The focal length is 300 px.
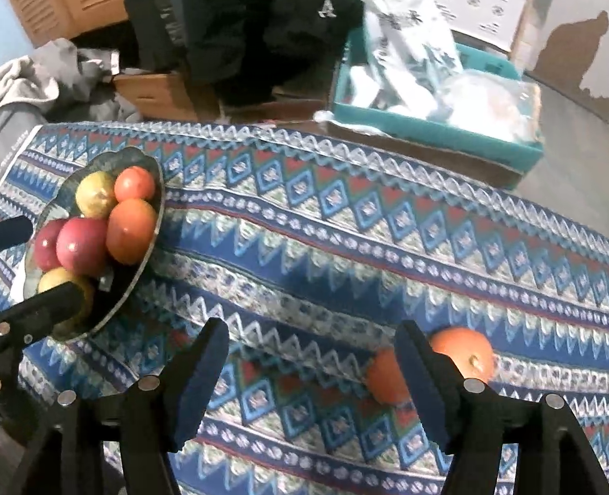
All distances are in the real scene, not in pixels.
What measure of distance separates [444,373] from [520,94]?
0.442 metres

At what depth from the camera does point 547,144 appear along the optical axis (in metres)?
0.817

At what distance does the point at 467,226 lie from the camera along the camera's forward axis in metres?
0.281

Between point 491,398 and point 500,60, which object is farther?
point 500,60

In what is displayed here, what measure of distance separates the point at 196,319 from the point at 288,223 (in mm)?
126

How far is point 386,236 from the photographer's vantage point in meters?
0.292

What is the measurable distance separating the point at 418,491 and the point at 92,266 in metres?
0.380

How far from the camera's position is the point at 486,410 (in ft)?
0.198

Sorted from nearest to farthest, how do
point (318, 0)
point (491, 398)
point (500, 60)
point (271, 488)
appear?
point (491, 398)
point (271, 488)
point (318, 0)
point (500, 60)

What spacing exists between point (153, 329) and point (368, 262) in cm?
21.5

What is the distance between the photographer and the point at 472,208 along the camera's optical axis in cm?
28.1

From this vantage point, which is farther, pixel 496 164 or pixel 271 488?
pixel 496 164

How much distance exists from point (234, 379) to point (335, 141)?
263mm

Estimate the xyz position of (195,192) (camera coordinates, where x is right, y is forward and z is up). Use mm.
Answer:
(-124, 322, 62)

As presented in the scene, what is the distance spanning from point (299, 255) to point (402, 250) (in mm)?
101

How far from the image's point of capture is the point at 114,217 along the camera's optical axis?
257 mm

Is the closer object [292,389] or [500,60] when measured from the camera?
[292,389]

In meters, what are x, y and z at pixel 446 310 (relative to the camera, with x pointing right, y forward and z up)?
(0.136, 0.264, -0.060)

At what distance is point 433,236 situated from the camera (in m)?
0.286

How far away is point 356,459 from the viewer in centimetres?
20.8

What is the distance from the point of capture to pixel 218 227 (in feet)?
0.944

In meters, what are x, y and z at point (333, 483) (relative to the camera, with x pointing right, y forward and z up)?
(0.023, 0.195, -0.198)

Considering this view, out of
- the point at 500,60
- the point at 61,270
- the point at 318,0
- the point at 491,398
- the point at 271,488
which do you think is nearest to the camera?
the point at 491,398
